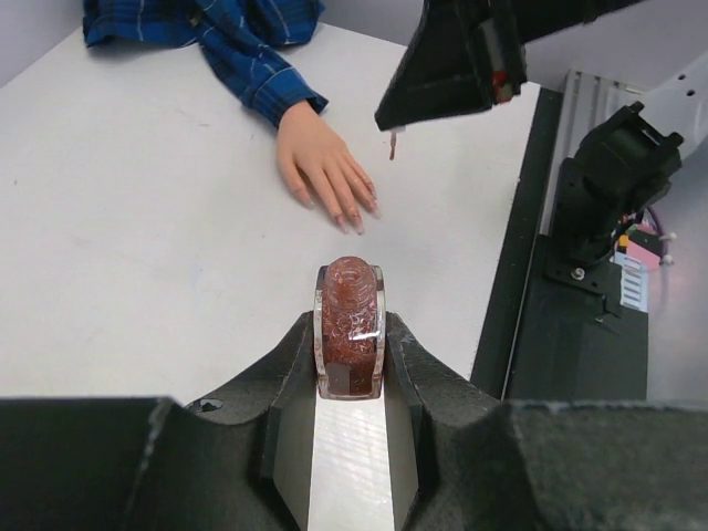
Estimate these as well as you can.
> Which is nearest the camera out of the point at <253, 202> and the polish bottle at <351, 325>?
the polish bottle at <351, 325>
> What's the camera's distance to the point at <675, 50>?
609mm
> What margin of depth does the point at <177, 54> have over the point at <627, 249>?
137mm
> Find the depth of the point at <386, 353>.
123mm
> Which has the larger distance to the camera, the point at <339, 376> or the point at <393, 239>?
the point at <393, 239>
> Judging from the image, how far is the point at <386, 353> from the polish bottle at <351, 325>?
13mm
